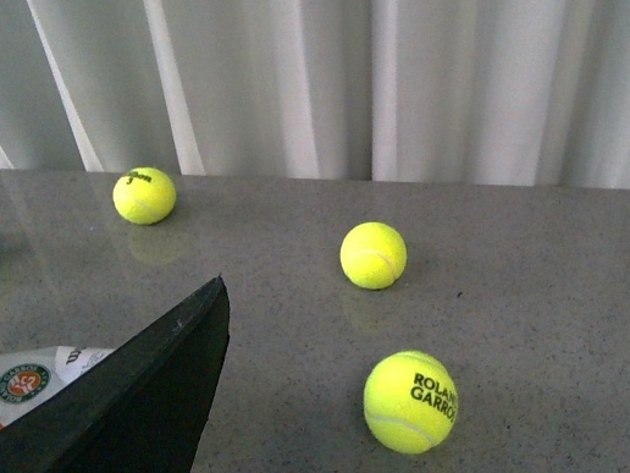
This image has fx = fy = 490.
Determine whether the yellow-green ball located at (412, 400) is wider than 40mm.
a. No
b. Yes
b
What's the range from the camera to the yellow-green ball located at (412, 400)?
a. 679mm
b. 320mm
b
